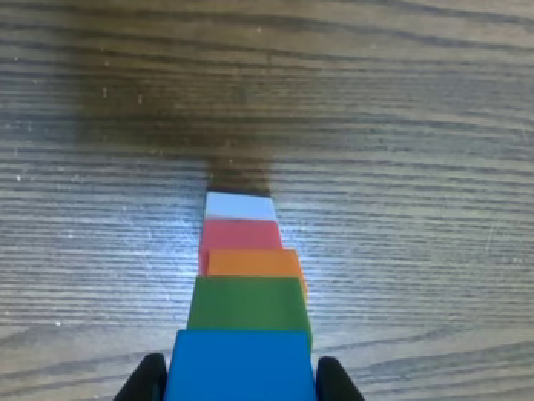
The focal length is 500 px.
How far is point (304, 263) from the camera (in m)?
0.209
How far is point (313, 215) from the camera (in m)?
0.202
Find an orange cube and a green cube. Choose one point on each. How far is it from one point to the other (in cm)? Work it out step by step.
Orange cube: pixel (264, 263), depth ≈ 13.4 cm
Green cube: pixel (234, 300), depth ≈ 11.9 cm
Gap across the image ≈ 1.1 cm
Depth gap = 13.4 − 11.9 = 1.5 cm
Distance = √(gap across the image² + depth gap²) = √(1.1² + 1.5²) = 1.9 cm
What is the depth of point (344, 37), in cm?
17.9
